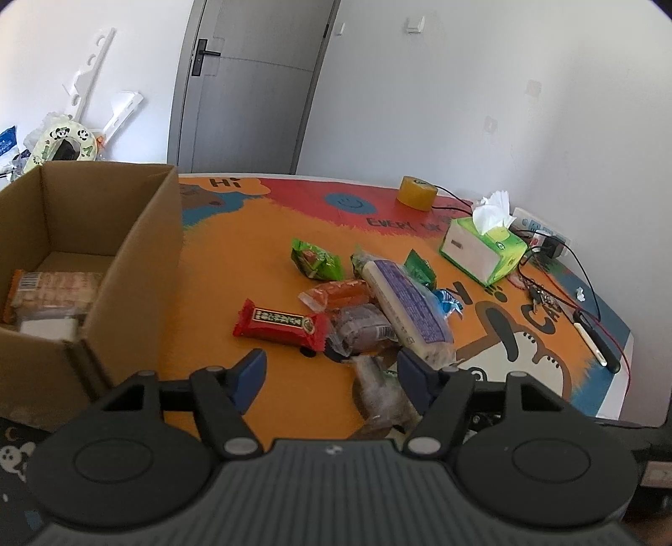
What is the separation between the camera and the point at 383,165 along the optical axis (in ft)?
4.211

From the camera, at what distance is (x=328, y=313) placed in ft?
0.855

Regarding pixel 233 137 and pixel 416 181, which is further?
pixel 233 137

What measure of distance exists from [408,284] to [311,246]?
104 millimetres

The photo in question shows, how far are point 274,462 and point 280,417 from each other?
14.5cm

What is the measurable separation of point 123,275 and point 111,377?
0.157 ft

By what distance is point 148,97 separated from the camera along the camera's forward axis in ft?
4.232

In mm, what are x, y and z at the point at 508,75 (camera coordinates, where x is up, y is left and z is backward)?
(642, -546, -707)

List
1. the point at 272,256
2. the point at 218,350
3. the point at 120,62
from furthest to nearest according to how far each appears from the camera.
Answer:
the point at 120,62 → the point at 272,256 → the point at 218,350

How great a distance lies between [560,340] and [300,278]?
36.8 cm

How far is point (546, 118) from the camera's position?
0.643m

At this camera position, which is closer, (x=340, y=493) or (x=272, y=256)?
(x=340, y=493)

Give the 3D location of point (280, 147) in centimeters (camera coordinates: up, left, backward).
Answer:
(88.4, 34.9, -191.6)

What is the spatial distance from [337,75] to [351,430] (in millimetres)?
1837

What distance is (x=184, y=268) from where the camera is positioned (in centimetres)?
28.4

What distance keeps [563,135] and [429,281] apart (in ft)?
2.395

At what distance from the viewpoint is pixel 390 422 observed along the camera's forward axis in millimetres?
193

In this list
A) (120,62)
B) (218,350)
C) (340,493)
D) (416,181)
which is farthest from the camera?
(120,62)

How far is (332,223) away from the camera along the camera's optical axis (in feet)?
1.478

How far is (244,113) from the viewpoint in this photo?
1.659 metres

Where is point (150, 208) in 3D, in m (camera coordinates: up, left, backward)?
(0.044, 0.112, -0.163)

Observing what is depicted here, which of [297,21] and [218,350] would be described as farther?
[297,21]

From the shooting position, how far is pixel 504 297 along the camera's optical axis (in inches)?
15.95
